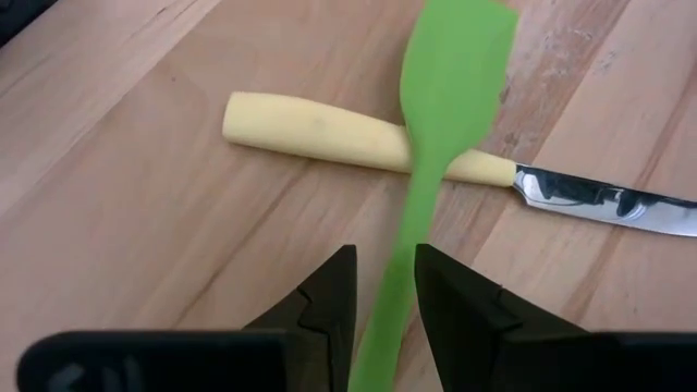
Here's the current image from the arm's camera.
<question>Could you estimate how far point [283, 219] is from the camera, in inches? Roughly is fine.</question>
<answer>about 4 inches</answer>
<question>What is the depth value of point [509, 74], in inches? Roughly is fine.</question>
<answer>about 5 inches</answer>
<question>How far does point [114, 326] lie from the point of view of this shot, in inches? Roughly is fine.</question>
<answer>about 4 inches</answer>
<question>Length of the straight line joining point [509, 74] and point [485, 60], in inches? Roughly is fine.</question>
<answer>about 1 inch</answer>
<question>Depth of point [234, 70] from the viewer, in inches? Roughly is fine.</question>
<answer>about 4 inches</answer>
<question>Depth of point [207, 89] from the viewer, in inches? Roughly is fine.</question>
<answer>about 4 inches</answer>
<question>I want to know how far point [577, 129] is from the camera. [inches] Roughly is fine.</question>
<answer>about 5 inches</answer>
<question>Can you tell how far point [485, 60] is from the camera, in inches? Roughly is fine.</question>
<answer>about 4 inches</answer>
